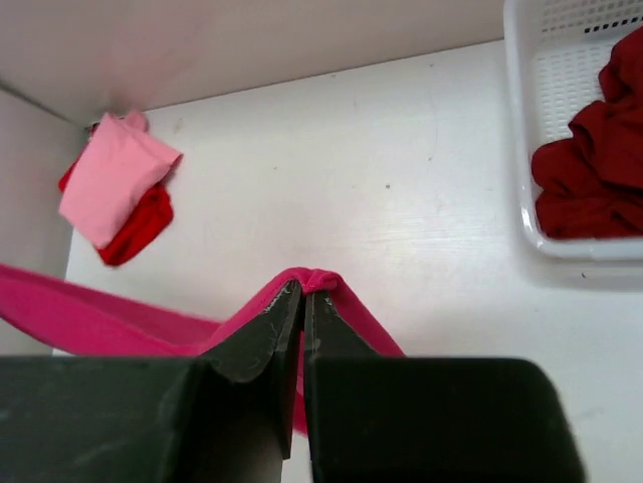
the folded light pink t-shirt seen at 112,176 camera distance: 76 cm
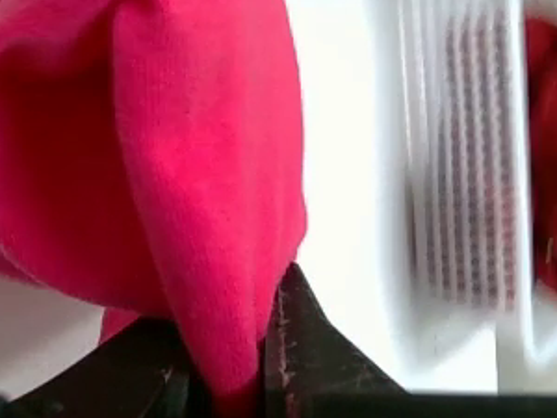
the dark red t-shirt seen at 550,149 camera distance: 61 cm
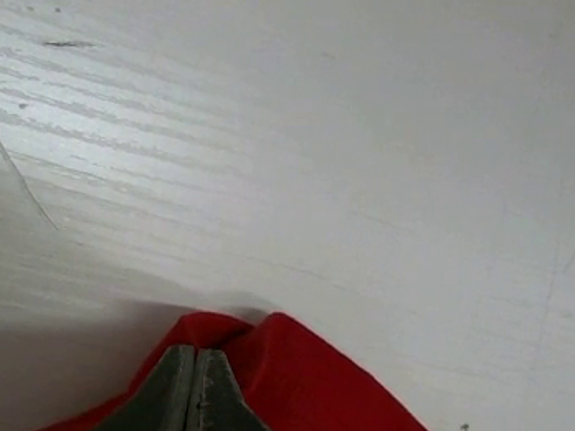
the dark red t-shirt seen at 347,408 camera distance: 21 cm
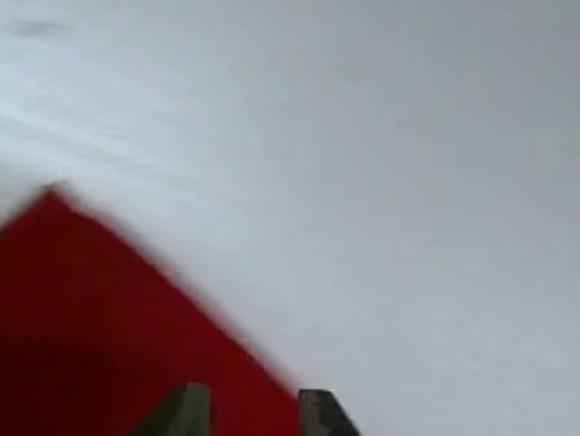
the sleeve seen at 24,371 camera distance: 19 cm
